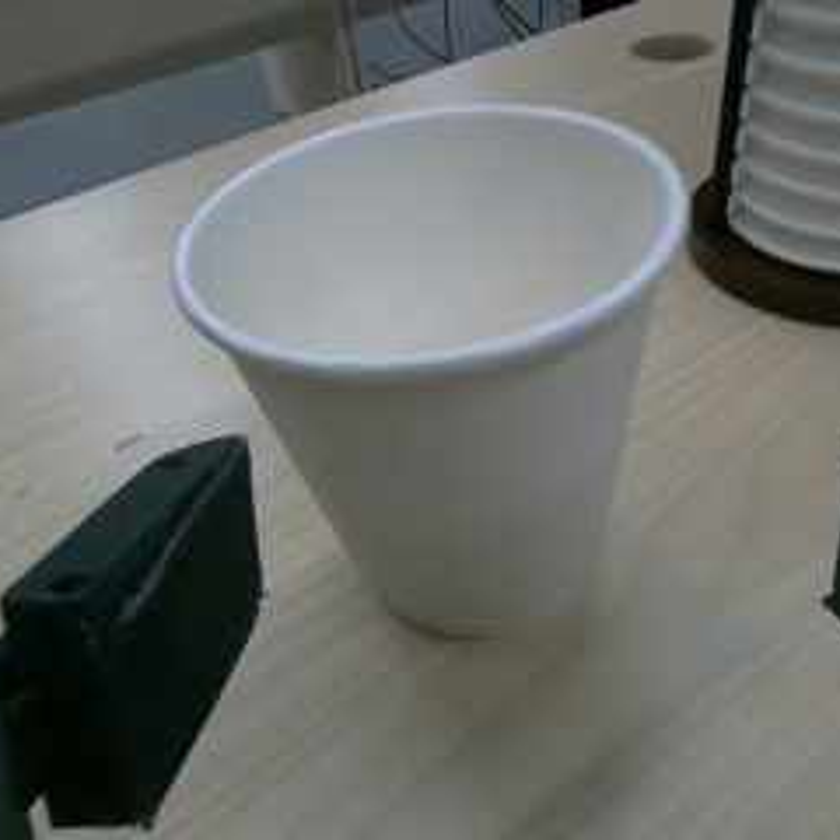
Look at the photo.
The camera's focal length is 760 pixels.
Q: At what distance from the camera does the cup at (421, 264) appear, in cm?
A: 17.7 cm.
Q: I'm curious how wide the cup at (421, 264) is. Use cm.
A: 7.7 cm.
